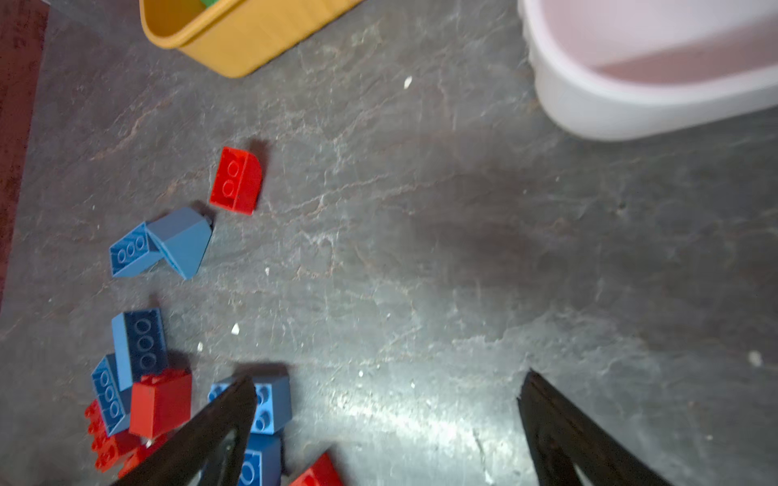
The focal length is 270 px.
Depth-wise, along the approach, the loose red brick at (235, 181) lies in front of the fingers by 171 millimetres.
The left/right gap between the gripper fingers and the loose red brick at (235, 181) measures 126 millimetres left.
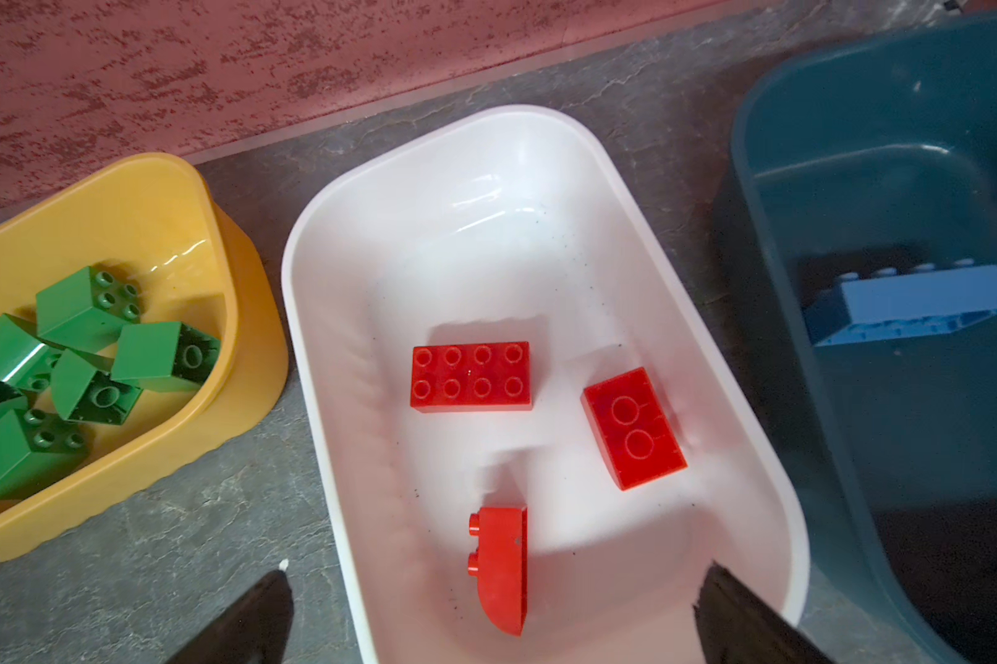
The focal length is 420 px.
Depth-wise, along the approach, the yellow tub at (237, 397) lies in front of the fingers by 122 millimetres.
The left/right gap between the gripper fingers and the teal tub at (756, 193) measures 114 millimetres right.
